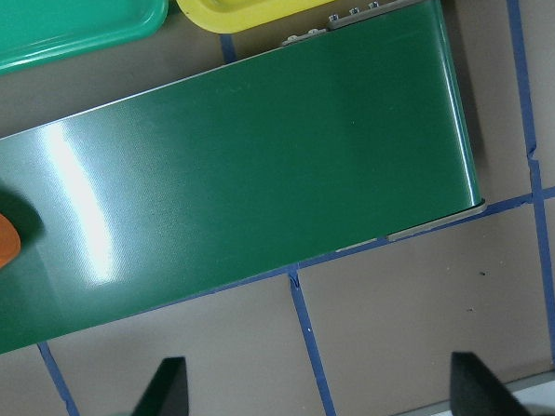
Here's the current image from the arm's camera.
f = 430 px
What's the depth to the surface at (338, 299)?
About 16.2 in.
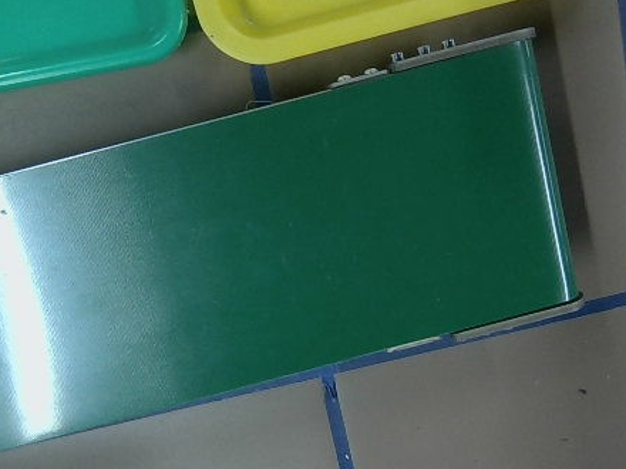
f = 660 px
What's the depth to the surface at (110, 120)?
About 16.6 in.
